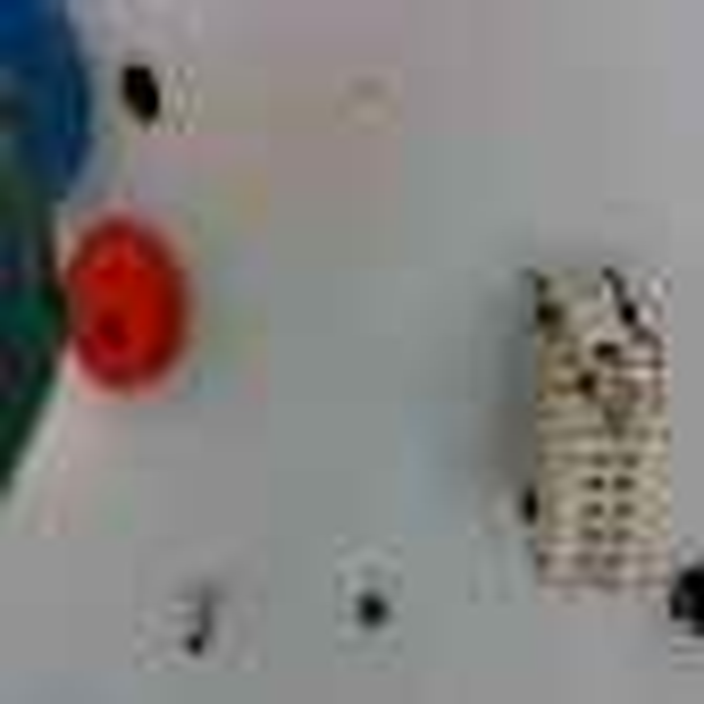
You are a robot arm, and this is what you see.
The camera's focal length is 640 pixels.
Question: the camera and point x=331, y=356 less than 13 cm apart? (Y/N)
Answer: N

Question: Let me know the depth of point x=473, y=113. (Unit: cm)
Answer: about 22.4 cm

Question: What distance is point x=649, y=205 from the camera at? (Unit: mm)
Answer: about 227 mm

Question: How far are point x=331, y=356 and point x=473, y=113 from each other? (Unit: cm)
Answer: about 11.4 cm

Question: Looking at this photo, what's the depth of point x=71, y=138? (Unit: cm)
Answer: about 24.2 cm

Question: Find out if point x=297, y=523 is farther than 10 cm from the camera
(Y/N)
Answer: Y

